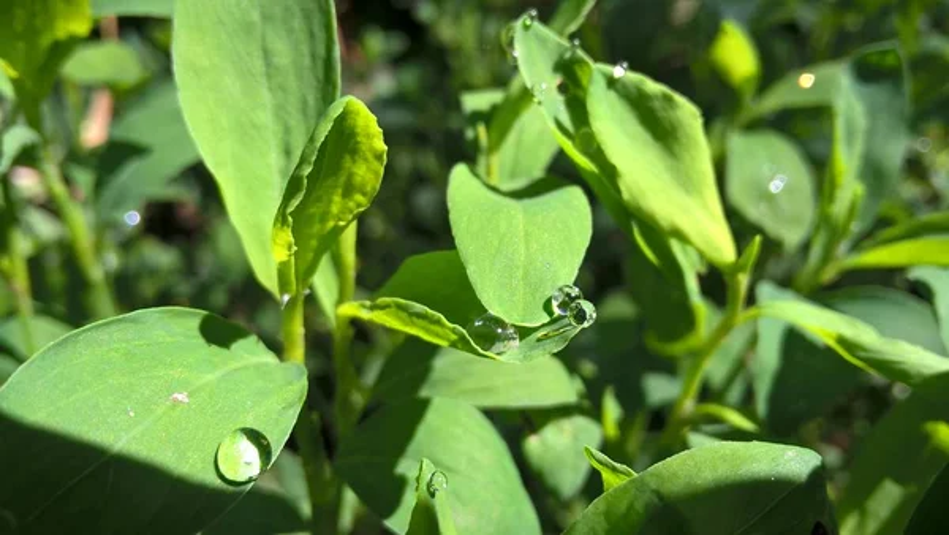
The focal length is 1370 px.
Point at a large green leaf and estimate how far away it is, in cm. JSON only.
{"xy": [473, 379], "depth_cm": 12.8}
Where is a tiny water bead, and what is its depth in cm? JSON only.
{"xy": [242, 456], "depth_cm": 10.4}
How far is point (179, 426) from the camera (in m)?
0.10
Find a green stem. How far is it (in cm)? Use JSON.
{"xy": [78, 239], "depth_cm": 15.7}
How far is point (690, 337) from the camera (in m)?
0.14
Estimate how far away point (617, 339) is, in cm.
16.5
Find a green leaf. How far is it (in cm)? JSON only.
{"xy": [660, 159], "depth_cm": 12.2}
